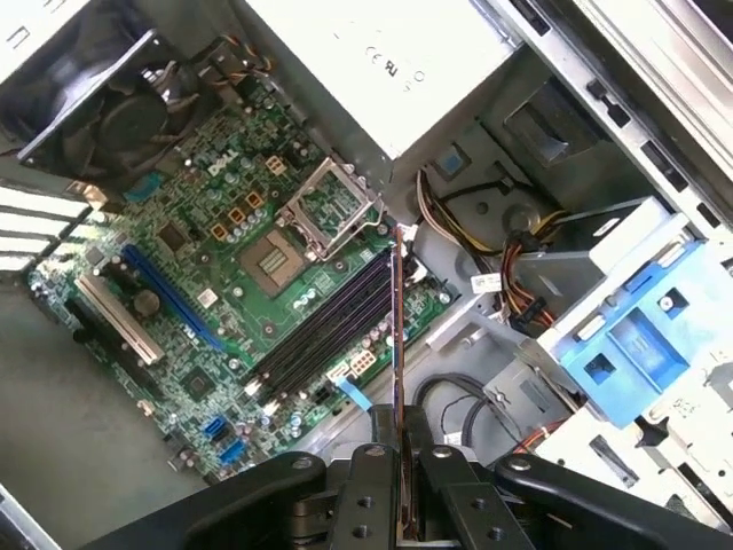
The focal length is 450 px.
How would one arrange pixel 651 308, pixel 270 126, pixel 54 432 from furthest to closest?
1. pixel 270 126
2. pixel 54 432
3. pixel 651 308

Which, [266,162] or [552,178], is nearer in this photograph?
[552,178]

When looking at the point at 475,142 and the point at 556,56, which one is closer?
the point at 556,56

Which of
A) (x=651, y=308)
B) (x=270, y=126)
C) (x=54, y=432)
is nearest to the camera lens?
(x=651, y=308)

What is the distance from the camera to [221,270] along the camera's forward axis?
1.164ft

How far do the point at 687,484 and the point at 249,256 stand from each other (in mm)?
303

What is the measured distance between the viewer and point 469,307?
358mm

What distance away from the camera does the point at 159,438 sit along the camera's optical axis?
1.161ft

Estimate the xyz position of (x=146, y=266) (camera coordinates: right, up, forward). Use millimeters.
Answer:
(-171, 10, 348)

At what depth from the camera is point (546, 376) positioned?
10.06 inches

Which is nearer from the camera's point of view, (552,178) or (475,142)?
(552,178)

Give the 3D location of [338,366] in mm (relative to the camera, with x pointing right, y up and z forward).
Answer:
(-22, -66, 349)

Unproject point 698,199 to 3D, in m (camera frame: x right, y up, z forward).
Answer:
(0.147, 0.035, 0.199)

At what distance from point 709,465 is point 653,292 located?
8.9cm

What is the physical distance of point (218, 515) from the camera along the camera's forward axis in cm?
8.7

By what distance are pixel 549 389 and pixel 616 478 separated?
0.103 meters

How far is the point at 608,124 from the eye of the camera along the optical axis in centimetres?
19.8

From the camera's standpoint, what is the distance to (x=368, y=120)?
20.9 centimetres

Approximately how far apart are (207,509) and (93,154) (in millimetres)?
230

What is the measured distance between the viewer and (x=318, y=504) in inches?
4.09

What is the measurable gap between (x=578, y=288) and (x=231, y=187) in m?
0.257

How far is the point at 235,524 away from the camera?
0.295ft
